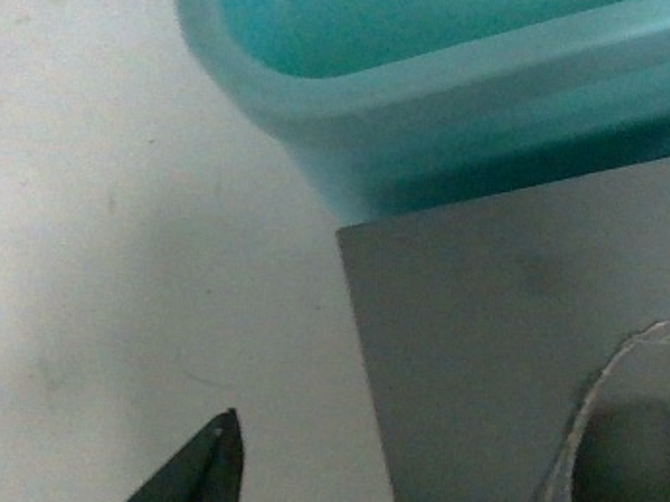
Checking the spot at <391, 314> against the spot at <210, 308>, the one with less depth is the spot at <391, 314>.
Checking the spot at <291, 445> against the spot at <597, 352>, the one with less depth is the spot at <597, 352>.
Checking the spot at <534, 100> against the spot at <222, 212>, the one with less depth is the spot at <534, 100>.
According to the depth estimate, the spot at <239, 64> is 79 millimetres from the camera.
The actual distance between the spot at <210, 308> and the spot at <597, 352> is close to 105 millimetres.
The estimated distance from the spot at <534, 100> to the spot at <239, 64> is 33 millimetres.
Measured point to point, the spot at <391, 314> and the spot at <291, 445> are 83 millimetres apart.
